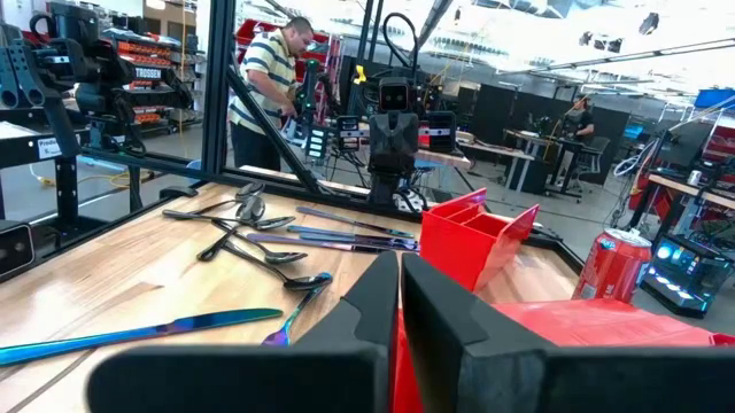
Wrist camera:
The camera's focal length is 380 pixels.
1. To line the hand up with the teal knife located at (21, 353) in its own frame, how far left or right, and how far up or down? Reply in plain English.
The alignment correction needed for the teal knife located at (21, 353) in the tool frame is 27.6 cm to the left and 15.3 cm down.
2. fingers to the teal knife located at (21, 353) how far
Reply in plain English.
Straight-line range from the fingertips to the teal knife located at (21, 353): 34.2 cm.
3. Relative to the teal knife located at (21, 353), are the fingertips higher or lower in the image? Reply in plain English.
In the image, the fingertips appear higher than the teal knife located at (21, 353).
